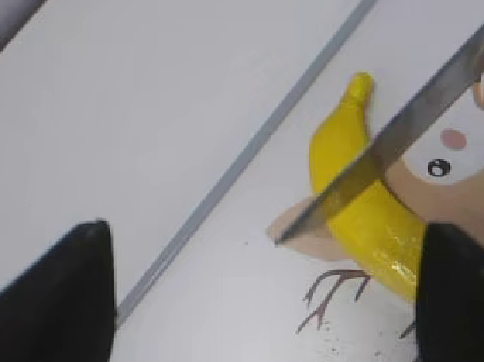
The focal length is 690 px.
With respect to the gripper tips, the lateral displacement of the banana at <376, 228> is 5.4 cm to the right.
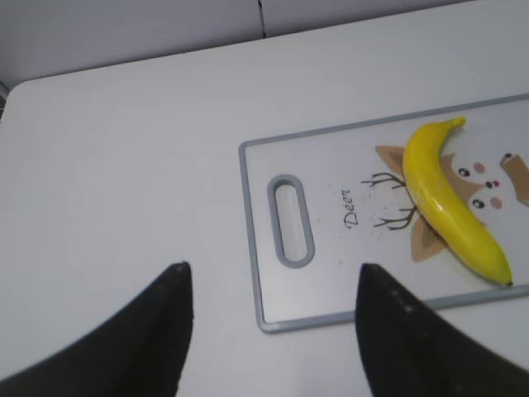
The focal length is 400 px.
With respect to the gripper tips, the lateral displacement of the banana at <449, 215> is 16.7 cm to the right.
